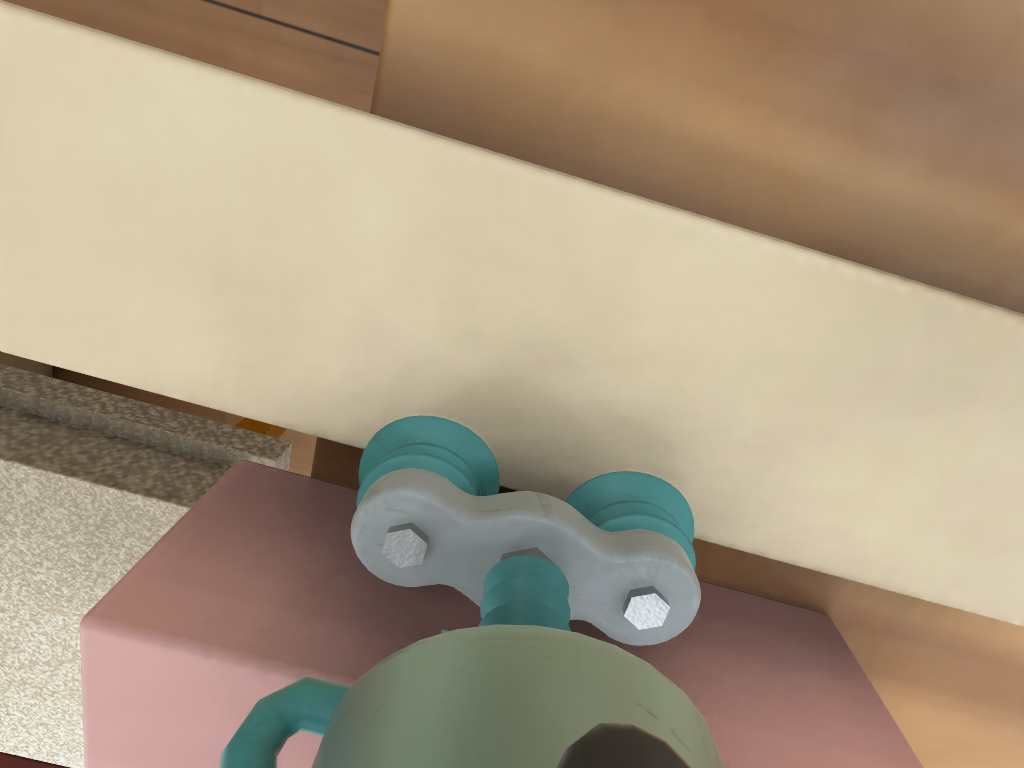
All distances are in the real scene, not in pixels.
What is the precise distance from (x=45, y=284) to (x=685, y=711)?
0.465ft

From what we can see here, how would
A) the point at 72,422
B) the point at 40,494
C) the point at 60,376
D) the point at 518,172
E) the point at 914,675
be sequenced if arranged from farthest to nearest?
the point at 60,376
the point at 72,422
the point at 40,494
the point at 914,675
the point at 518,172

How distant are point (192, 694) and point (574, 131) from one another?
0.138 m

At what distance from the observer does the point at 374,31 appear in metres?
0.791

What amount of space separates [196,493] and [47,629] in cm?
23.3

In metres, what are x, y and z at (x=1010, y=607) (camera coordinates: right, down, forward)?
(0.123, 0.055, 0.136)

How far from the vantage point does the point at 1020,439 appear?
11.9cm

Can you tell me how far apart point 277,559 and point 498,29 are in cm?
12.4

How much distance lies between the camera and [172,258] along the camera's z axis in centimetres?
11.3

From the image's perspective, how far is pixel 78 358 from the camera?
12.3cm

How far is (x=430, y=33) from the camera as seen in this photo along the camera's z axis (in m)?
0.115

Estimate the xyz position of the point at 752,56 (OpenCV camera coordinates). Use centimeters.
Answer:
(4.9, -6.7, 11.3)

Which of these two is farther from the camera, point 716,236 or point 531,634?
point 716,236

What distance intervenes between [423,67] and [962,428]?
5.44 inches

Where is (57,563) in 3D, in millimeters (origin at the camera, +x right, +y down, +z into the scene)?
(-425, 168, 519)

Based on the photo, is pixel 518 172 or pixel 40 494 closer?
pixel 518 172

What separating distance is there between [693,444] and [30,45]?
149 mm

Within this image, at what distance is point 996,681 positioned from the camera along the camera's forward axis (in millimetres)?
175

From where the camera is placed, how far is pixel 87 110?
0.103m

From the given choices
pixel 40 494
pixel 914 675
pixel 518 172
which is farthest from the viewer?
pixel 40 494

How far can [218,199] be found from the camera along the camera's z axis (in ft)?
0.355

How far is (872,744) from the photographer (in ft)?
0.415
